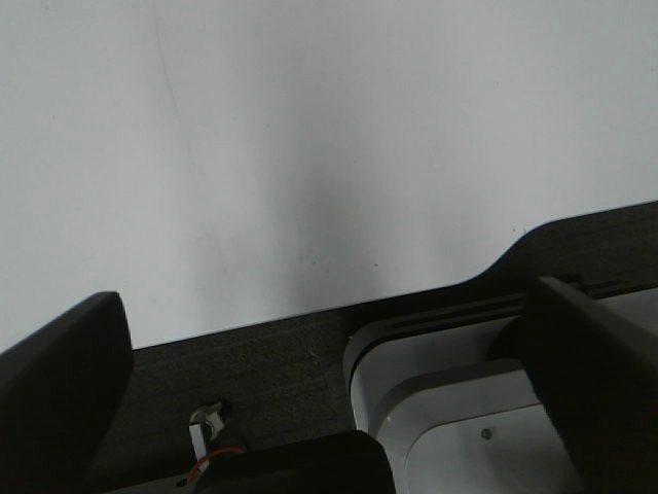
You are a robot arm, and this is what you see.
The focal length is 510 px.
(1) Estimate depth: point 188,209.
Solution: 25.4 cm
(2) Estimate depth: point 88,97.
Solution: 25.3 cm
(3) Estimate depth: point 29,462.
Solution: 8.0 cm
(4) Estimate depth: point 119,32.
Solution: 25.5 cm
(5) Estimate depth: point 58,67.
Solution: 25.3 cm
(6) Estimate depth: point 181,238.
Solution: 25.4 cm
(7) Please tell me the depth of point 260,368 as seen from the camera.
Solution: 104.8 cm
